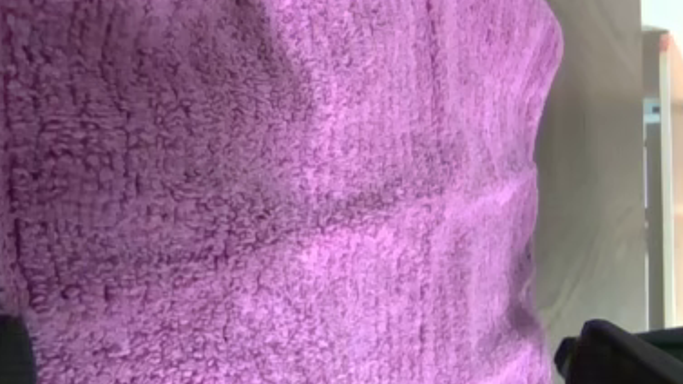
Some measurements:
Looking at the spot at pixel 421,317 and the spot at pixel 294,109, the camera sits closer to the spot at pixel 294,109.
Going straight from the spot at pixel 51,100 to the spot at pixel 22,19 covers 1.5 cm.
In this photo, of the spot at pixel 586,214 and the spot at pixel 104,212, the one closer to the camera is the spot at pixel 104,212.
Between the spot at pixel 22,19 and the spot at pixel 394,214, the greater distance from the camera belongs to the spot at pixel 394,214.
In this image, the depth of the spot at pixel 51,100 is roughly 10.0 cm.
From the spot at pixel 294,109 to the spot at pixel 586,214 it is 41.1 cm.
